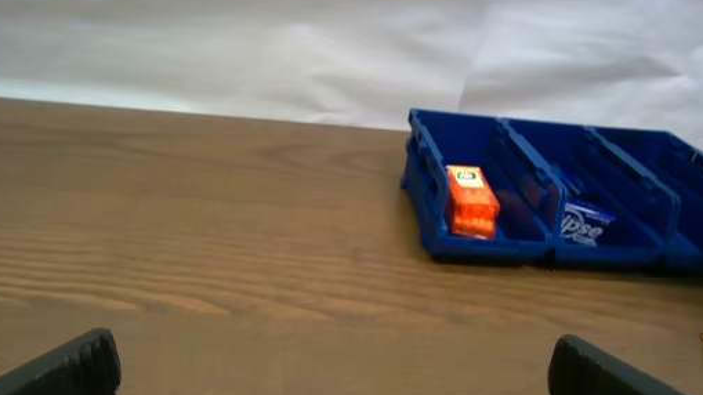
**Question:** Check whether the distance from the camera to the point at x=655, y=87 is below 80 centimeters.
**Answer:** Yes

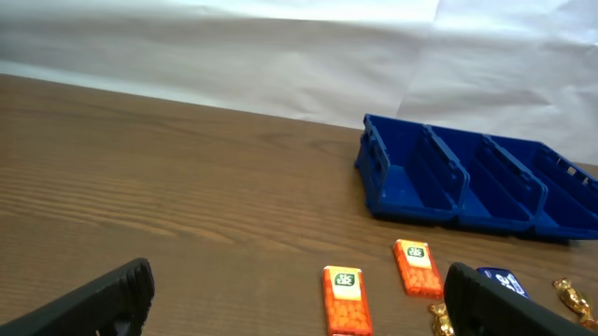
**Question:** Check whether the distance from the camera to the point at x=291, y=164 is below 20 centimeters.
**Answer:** No

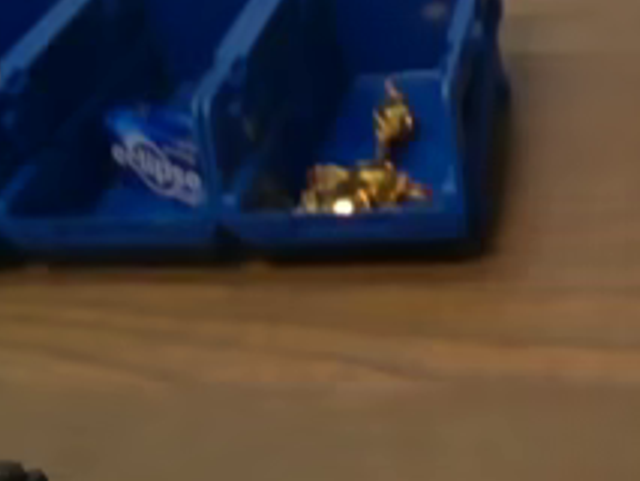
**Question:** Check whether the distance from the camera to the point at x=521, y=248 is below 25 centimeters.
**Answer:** No

